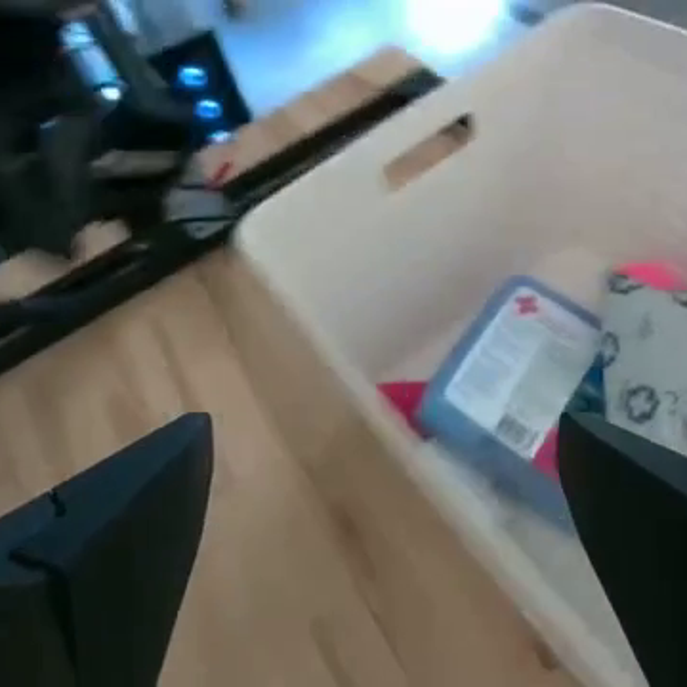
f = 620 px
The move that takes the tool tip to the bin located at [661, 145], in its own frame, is 8.4 inches right, 1.3 inches up and 14.3 inches forward.
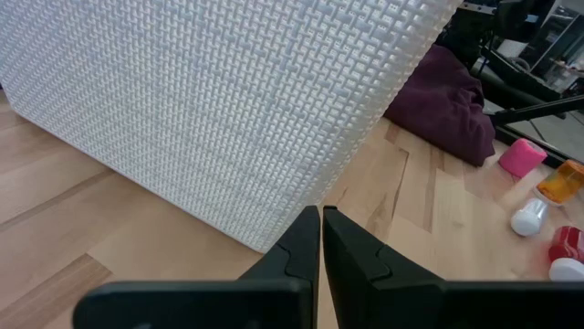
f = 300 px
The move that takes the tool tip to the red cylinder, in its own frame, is 10.0 inches right, 4.5 inches down and 5.7 inches forward.
